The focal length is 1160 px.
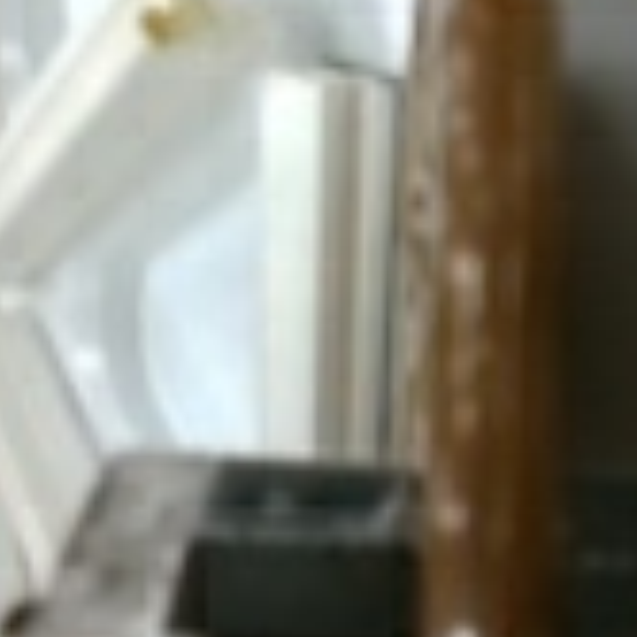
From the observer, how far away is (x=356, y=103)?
9.9cm

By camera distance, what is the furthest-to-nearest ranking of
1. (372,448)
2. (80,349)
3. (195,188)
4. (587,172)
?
(80,349), (195,188), (372,448), (587,172)

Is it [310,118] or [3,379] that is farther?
[3,379]

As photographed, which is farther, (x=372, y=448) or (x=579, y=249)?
(x=372, y=448)

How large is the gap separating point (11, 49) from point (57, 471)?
5.6 cm

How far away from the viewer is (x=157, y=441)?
0.15 m

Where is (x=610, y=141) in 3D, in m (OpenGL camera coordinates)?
(0.021, 0.013, -0.083)

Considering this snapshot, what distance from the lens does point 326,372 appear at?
0.10 m

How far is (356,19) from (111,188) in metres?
0.04

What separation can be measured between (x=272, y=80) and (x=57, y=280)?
0.07 m

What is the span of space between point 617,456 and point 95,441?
0.279 feet

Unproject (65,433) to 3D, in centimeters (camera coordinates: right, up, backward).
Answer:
(-3.2, -1.5, -15.1)

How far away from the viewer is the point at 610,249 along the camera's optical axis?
0.08m

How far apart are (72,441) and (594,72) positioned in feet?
0.30

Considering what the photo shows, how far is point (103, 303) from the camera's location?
15.5 centimetres

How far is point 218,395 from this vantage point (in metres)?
0.14

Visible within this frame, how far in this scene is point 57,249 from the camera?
14.9cm

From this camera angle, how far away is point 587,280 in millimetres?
85

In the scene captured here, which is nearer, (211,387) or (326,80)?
(326,80)

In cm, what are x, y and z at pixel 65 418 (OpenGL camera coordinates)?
(-3.3, -1.3, -15.3)

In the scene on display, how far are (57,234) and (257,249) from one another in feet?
0.10

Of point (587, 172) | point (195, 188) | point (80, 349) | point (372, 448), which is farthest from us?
point (80, 349)

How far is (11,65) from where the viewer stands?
0.16 m
